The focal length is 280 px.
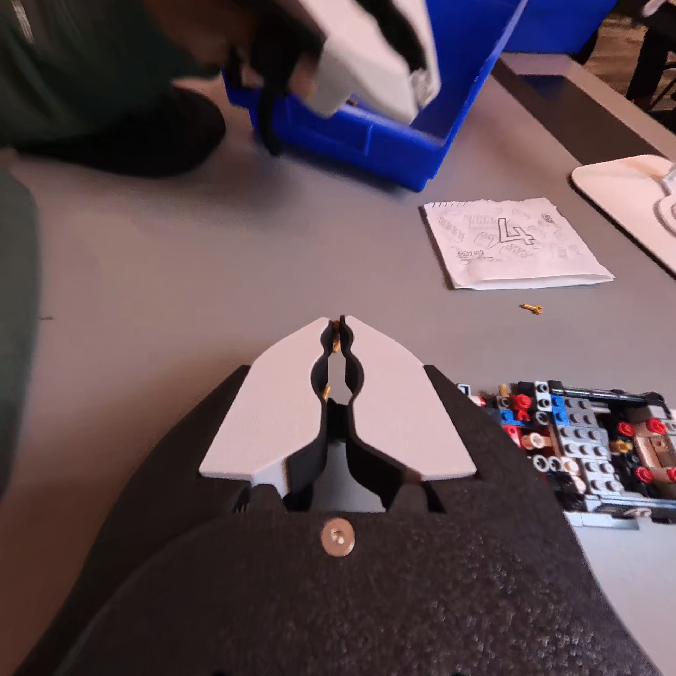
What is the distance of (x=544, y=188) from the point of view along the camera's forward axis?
0.295m

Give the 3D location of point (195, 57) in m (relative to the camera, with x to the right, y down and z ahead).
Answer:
(-0.101, -0.198, 0.201)

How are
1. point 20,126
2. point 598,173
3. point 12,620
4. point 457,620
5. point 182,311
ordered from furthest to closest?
point 598,173, point 20,126, point 182,311, point 12,620, point 457,620

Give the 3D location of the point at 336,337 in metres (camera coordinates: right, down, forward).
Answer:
(-0.001, 0.000, 0.133)

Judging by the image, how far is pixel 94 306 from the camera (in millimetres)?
181

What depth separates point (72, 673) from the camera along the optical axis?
0.120 ft

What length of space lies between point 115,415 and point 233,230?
0.151 meters

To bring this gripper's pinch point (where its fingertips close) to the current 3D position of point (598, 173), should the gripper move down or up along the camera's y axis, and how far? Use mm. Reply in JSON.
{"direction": "up", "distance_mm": 174}

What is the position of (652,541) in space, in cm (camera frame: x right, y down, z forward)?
(16.8, 10.8, 15.1)

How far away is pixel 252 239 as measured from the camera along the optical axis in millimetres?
222

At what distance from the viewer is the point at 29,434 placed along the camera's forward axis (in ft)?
0.471

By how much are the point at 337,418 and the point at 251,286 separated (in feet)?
0.363

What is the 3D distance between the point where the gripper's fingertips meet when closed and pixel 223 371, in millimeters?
78

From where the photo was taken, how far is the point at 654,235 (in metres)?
0.271

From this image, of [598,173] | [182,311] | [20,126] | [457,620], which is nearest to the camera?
[457,620]

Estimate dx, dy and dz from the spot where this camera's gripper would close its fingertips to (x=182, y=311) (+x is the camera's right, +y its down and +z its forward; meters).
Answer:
(-0.102, -0.009, 0.041)

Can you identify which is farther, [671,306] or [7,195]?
[671,306]

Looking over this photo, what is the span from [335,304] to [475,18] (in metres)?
0.424

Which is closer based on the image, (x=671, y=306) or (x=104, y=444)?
(x=104, y=444)

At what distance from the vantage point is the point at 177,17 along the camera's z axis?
176 millimetres

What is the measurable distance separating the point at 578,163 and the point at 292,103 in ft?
1.073

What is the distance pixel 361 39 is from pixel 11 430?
9.87 inches

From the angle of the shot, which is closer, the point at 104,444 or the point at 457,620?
the point at 457,620

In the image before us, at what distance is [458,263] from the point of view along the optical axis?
22.7cm

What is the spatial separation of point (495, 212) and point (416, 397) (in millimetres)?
251

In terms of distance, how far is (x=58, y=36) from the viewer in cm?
18.8

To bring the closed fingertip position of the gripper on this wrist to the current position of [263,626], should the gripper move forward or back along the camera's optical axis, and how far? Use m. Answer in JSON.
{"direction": "back", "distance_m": 0.104}
